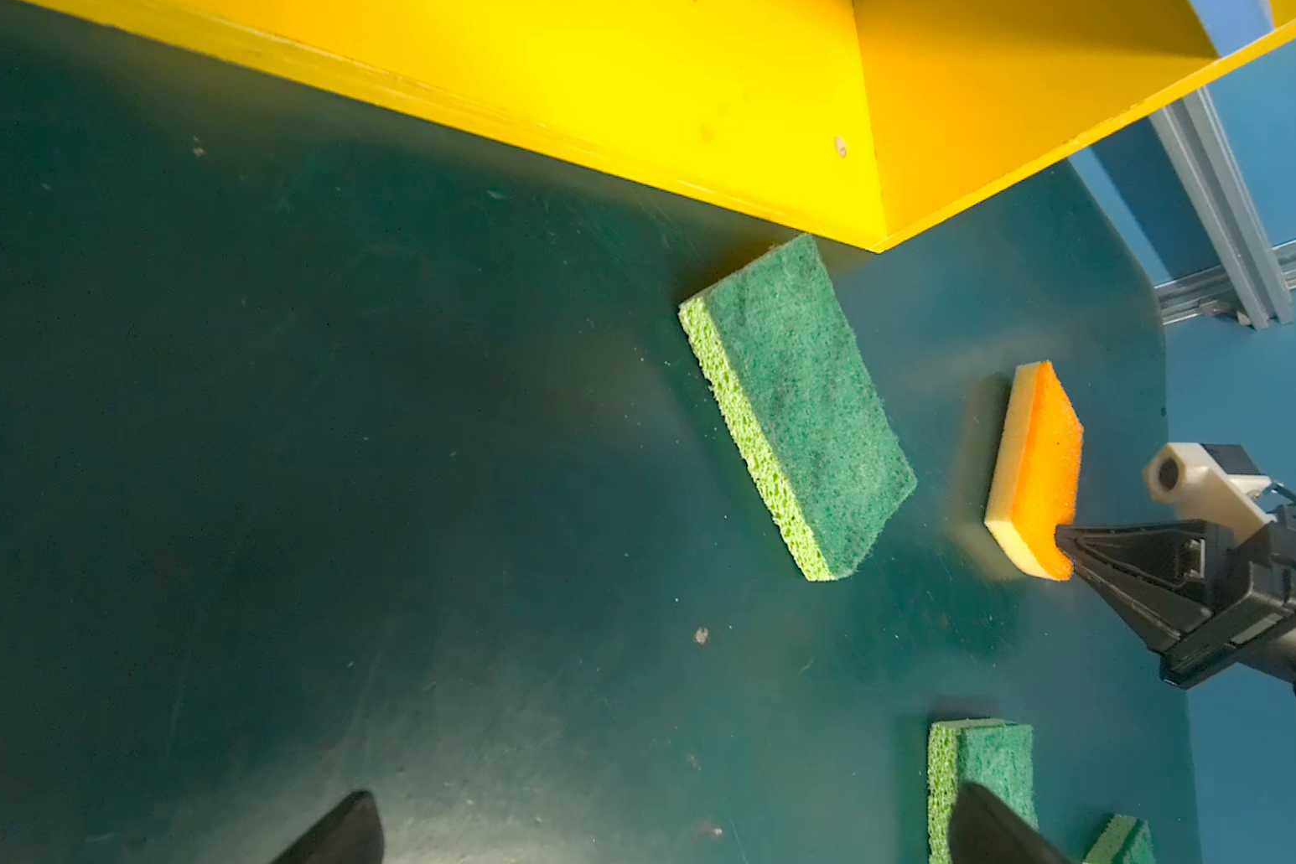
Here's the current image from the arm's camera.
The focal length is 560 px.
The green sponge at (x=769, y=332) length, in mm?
115

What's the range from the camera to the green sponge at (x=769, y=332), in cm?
20.6

